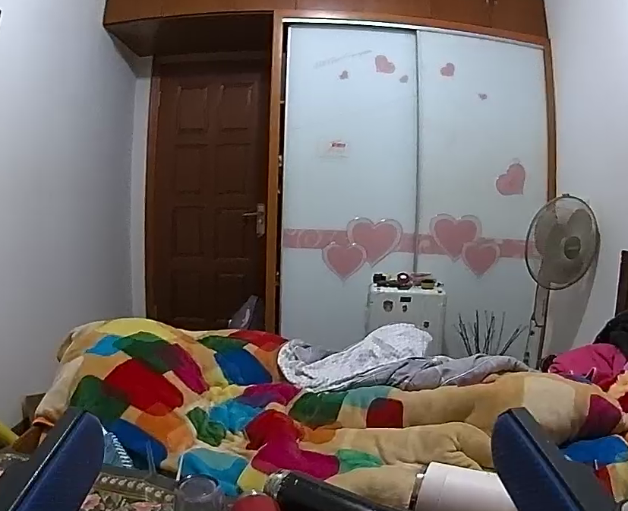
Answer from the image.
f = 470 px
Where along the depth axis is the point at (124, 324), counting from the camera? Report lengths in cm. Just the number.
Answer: 116.5
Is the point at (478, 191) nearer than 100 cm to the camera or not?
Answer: no
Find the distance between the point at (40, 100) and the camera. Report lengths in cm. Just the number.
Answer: 170.4
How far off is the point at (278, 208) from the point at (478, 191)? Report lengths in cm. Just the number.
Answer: 103.8
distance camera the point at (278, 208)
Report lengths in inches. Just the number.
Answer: 90.9
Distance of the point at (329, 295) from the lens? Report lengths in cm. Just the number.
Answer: 236.7
